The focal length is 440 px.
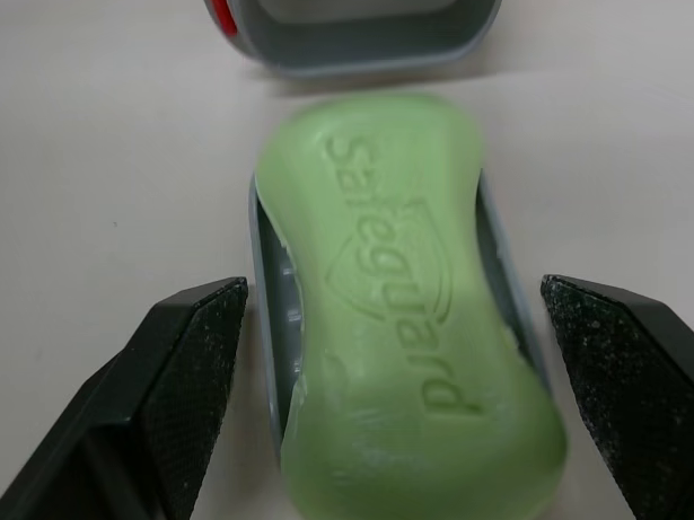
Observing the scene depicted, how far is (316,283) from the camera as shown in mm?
86

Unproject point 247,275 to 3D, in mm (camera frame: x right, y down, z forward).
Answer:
(-25, 4, 111)

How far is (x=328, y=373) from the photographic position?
2.83 inches

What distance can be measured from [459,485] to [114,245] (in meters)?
0.103

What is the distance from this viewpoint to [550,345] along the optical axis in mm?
103

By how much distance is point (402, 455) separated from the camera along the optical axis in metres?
0.065

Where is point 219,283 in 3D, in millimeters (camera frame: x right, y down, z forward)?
(-27, 5, 94)

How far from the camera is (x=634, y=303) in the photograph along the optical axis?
7.2 cm

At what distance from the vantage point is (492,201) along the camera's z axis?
0.378ft

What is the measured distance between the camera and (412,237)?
0.280 ft

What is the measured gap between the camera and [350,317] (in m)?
0.080

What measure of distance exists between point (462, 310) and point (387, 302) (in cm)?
1.3

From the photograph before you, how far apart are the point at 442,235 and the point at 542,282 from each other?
0.113 ft

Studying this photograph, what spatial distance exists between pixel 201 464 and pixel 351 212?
0.173ft

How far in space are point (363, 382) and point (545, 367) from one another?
5.0 cm

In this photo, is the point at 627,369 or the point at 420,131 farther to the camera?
the point at 420,131

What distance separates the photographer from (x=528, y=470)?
0.217 feet

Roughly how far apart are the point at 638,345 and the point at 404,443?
0.128ft

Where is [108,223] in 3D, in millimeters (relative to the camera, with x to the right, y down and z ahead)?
(-66, -10, 123)

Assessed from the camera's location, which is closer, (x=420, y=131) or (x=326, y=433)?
(x=326, y=433)
